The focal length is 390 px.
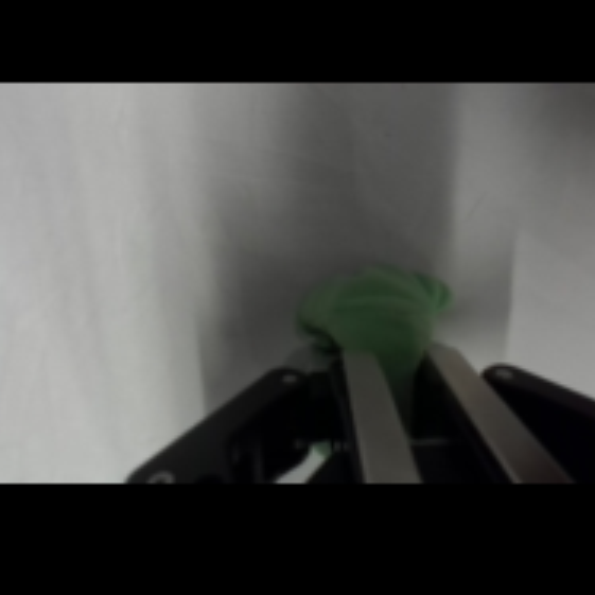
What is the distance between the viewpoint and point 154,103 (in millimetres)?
146

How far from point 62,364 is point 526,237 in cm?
20.6

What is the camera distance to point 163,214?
156 mm

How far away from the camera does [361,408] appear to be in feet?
0.298

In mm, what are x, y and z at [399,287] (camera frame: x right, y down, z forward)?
(36, -3, 135)

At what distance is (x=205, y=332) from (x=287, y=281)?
0.043 meters

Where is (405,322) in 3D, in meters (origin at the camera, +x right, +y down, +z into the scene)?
(0.036, 0.008, 0.128)

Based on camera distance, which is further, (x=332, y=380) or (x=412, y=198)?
(x=412, y=198)

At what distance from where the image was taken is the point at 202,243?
15.8 cm

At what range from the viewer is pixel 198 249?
159 mm

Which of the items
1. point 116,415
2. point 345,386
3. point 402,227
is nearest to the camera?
point 345,386

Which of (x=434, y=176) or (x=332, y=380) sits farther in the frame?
(x=434, y=176)

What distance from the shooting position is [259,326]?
0.166 m

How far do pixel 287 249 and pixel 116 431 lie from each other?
0.116 m

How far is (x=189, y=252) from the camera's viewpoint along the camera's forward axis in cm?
15.9

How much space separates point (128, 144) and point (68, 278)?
2.45 inches

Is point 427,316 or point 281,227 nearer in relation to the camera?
point 427,316

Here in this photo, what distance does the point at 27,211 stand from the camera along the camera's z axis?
15.6cm

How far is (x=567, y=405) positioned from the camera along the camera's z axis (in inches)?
3.69

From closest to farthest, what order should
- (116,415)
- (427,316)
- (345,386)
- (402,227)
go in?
(345,386)
(427,316)
(402,227)
(116,415)

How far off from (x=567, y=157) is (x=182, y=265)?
0.158 metres

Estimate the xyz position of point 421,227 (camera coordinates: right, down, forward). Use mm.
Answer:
(50, -28, 155)

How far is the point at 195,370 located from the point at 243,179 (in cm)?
8.5
